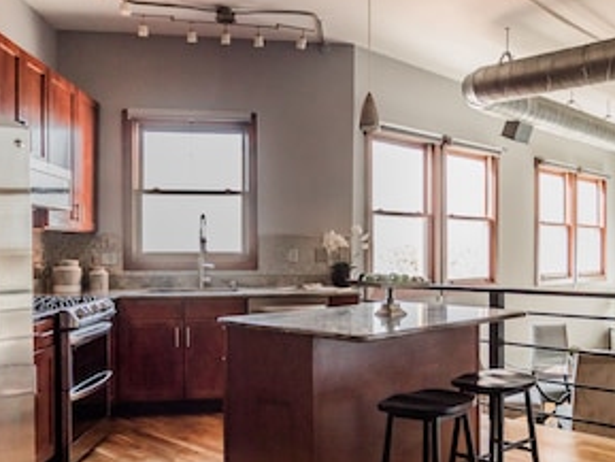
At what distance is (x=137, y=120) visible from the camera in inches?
228

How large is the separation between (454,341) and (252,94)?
3.13 m

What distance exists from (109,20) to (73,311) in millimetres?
2532

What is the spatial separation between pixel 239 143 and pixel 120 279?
4.86 ft

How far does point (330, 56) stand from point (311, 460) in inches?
157

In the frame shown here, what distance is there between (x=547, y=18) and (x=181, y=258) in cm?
350

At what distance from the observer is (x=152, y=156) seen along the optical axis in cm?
583

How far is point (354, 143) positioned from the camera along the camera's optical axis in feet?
19.1

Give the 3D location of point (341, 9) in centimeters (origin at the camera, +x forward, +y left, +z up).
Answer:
(507, -29, 164)

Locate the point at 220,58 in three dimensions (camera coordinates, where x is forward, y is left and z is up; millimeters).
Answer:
(5790, 675, 1413)

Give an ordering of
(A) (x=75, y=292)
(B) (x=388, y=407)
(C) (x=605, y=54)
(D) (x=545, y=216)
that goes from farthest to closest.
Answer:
(D) (x=545, y=216), (A) (x=75, y=292), (C) (x=605, y=54), (B) (x=388, y=407)

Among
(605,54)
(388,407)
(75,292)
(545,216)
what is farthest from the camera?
(545,216)

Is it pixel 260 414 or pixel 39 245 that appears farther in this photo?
pixel 39 245

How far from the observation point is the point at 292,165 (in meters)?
5.79

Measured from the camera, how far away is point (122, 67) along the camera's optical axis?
5760 mm

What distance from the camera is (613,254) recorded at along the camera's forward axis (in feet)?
32.0

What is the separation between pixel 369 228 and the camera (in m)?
6.01

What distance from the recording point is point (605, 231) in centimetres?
959

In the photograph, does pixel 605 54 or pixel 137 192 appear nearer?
pixel 605 54

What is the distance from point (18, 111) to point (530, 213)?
5659 millimetres

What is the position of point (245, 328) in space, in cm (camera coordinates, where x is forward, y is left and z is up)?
(304, 26, -45)

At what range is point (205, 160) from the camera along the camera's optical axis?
5.85m

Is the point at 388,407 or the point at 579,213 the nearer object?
the point at 388,407
